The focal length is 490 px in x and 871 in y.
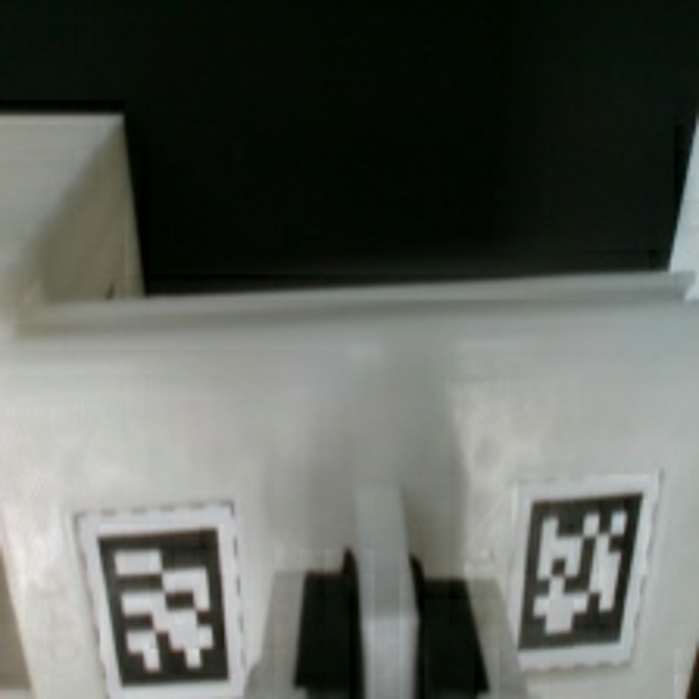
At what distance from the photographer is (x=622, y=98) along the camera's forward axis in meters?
0.133

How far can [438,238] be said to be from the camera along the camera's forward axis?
13.9 cm

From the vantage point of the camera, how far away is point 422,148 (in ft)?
0.434

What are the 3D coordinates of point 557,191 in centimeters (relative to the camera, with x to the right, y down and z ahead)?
(5.7, -2.4, 13.9)

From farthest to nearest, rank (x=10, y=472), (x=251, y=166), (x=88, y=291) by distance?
(x=251, y=166)
(x=88, y=291)
(x=10, y=472)

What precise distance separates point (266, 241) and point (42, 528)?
7.1 cm

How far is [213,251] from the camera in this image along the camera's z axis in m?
0.135

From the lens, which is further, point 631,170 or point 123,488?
point 631,170

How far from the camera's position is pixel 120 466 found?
2.95 inches

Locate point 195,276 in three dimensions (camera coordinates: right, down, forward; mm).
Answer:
(-44, -11, 136)

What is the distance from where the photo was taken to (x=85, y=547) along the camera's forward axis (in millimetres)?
78

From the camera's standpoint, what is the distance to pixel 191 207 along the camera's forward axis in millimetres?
131

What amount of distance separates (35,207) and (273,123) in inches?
2.17

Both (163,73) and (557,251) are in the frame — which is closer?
(163,73)

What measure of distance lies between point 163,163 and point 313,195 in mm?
39

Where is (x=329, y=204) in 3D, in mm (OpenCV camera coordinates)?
(-7, -21, 134)

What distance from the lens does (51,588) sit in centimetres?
8.0

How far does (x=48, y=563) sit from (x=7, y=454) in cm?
1.2

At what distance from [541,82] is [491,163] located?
17mm

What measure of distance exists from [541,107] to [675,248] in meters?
0.051

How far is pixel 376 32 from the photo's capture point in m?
0.124

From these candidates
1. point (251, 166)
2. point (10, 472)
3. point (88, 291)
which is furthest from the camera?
point (251, 166)

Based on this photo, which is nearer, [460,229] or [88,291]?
[88,291]
